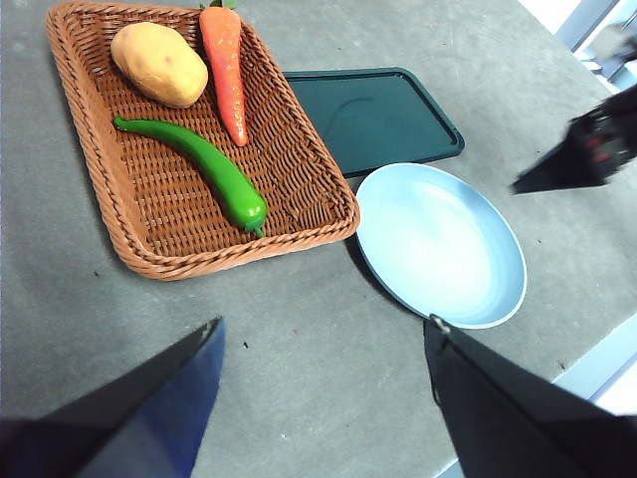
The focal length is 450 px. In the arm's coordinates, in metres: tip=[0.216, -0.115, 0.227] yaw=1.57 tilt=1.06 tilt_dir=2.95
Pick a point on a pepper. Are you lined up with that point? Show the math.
Pepper: pixel (227, 181)
Spot straight below the gripper: (221, 477)
Offset right in the picture ≈ -0.032 m
Offset up in the picture ≈ 0.208 m
Picture right, in the arm's axes = (cos(yaw), sin(yaw)) = (cos(1.57), sin(1.57)) = (0.001, 1.000)
Picture up, in the arm's axes = (-sin(yaw), cos(yaw)) = (-1.000, 0.001)
Move = offset right × picture right + offset up × picture up = -0.032 × (0.001, 1.000) + 0.208 × (-1.000, 0.001) = (-0.208, -0.032) m
Goal = tip + move = (0.216, -0.115) + (-0.208, -0.032) = (0.008, -0.147) m
Distance to move = √((-0.208)² + (-0.032)²) = 0.210 m
Lined up (within 0.02 m)? 0.210 ≥ 0.02, so no
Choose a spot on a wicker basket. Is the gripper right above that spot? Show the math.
Wicker basket: pixel (312, 210)
Spot straight below the gripper: (221, 477)
Offset right in the picture ≈ 0.045 m
Offset up in the picture ≈ 0.210 m
Picture right, in the arm's axes = (cos(yaw), sin(yaw)) = (cos(1.57), sin(1.57)) = (0.001, 1.000)
Picture up, in the arm's axes = (-sin(yaw), cos(yaw)) = (-1.000, 0.001)
Move = offset right × picture right + offset up × picture up = 0.045 × (0.001, 1.000) + 0.210 × (-1.000, 0.001) = (-0.210, 0.045) m
Goal = tip + move = (0.216, -0.115) + (-0.210, 0.045) = (0.006, -0.070) m
Distance to move = √((-0.210)² + 0.045²) = 0.215 m
Lined up (within 0.02 m)? 0.215 ≥ 0.02, so no
